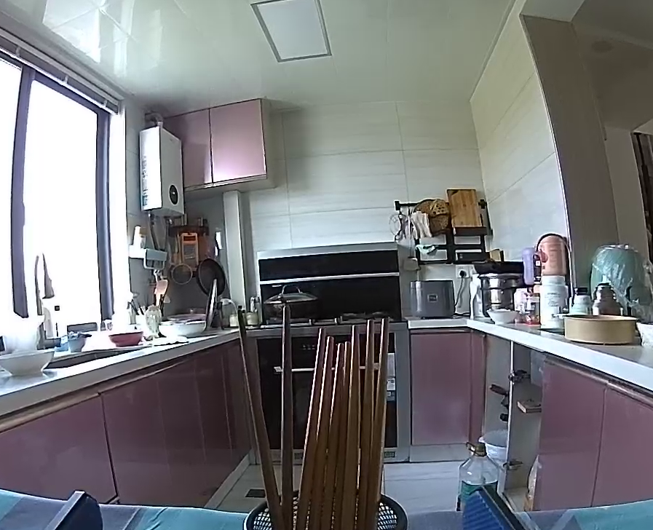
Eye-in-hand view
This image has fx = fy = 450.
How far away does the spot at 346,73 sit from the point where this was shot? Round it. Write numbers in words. Two hundred fifty-seven centimetres.
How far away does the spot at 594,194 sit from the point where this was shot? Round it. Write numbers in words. One hundred sixty-three centimetres.
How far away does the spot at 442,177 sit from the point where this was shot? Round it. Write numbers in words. Two hundred ninety-three centimetres.
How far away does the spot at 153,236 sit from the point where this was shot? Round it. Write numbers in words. Two hundred fifty-five centimetres.
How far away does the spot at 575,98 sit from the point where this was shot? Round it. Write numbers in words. One hundred sixty-seven centimetres.
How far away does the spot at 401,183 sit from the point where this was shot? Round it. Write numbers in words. Two hundred ninety-five centimetres.
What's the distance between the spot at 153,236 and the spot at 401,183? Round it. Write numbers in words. One hundred sixty-one centimetres.
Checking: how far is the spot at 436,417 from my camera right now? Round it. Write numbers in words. Two hundred twenty-eight centimetres.
